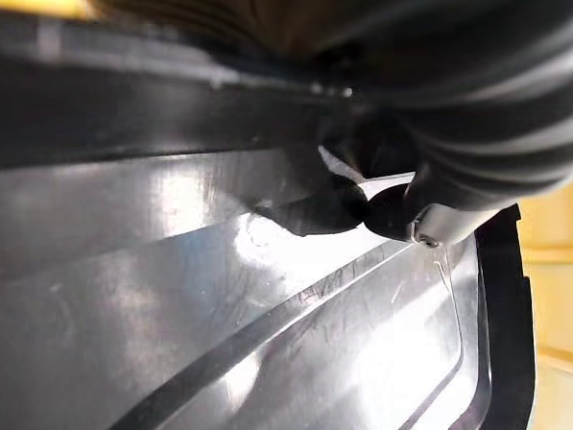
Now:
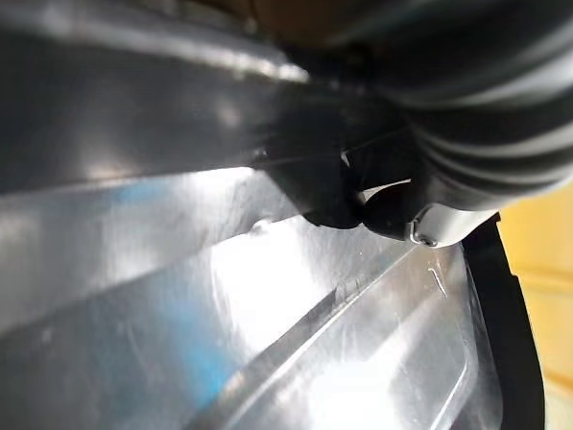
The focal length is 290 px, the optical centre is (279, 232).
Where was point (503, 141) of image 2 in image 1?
on the gripper
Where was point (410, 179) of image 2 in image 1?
on the gripper
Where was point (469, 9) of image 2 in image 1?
on the gripper
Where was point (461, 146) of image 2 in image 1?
on the gripper
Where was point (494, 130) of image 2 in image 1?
on the gripper
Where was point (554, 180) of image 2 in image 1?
on the gripper
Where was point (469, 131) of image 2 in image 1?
on the gripper
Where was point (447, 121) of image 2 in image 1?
on the gripper
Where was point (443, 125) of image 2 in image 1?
on the gripper
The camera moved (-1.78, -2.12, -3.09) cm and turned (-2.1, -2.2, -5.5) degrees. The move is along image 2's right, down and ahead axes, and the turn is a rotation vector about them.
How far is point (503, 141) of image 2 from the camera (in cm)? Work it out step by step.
Same point in image 1: it moves with the camera, so can't triangulate
Depth by eye ≈ 5.5 cm
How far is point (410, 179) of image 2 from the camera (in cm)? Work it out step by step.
Same point in image 1: it moves with the camera, so can't triangulate
Depth by eye ≈ 9.8 cm
